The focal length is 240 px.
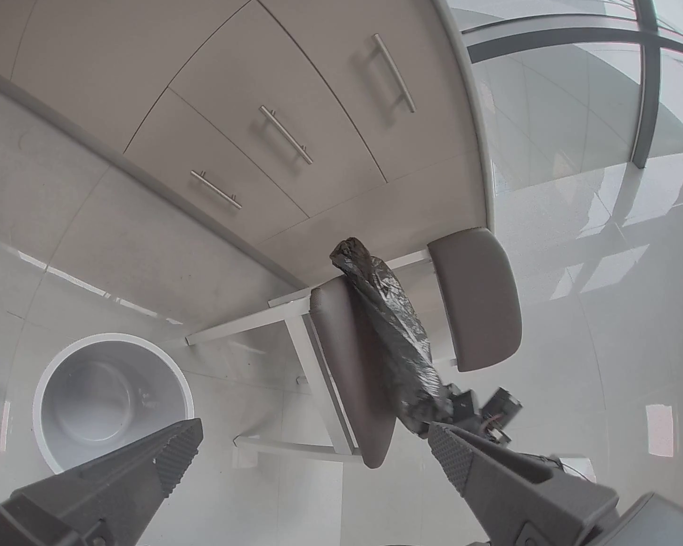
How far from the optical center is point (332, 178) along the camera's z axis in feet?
1.816

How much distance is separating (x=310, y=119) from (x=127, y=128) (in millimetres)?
392

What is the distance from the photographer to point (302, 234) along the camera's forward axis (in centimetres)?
71.8

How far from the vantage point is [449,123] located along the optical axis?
43.4 cm

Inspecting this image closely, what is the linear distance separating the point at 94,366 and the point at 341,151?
0.690 m

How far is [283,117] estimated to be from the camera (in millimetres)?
422

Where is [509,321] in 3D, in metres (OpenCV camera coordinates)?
(0.464, 0.120, 0.597)

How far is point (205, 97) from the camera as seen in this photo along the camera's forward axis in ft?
1.183

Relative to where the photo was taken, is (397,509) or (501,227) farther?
(501,227)

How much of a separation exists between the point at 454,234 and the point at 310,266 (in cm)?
47.6

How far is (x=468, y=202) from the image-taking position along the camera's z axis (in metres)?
0.612

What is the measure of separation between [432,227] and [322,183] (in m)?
0.343

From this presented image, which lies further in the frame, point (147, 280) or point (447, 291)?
point (447, 291)

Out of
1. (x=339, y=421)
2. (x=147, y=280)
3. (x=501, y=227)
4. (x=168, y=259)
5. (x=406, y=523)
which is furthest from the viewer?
(x=501, y=227)

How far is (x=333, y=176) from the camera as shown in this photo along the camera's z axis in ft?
1.797

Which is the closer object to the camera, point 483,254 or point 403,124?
point 403,124

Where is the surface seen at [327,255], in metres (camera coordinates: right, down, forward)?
(-0.044, -0.060, 0.806)

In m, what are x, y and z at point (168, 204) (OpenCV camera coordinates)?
(-0.503, -0.220, 0.610)

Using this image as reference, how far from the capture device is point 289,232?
27.72 inches

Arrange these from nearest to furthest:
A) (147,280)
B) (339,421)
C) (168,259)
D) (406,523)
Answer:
(339,421) → (147,280) → (168,259) → (406,523)

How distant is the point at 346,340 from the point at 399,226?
0.427m

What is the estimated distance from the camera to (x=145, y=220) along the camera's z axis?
0.532m

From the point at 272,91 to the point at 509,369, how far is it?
47.11 inches
